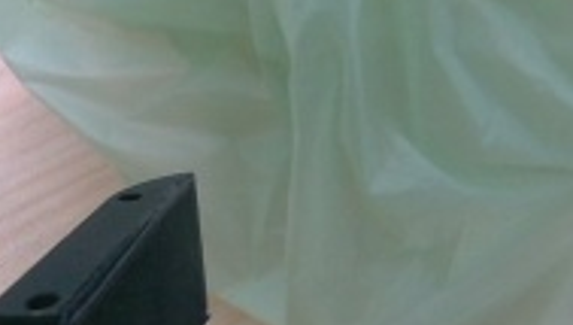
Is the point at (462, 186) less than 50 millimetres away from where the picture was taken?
No
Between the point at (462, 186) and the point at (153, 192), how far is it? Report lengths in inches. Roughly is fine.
About 2 inches apart.
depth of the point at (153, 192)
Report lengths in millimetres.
I'd say 93 millimetres.
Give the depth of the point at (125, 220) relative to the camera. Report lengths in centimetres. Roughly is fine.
Approximately 9 centimetres.
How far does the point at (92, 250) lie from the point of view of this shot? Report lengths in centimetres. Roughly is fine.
Looks like 8 centimetres.
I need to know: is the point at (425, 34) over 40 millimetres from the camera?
Yes
